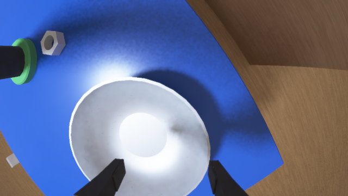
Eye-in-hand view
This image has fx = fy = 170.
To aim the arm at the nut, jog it two hundred four millimetres to the left and one hundred forty-five millimetres up.
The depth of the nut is two hundred eleven millimetres.
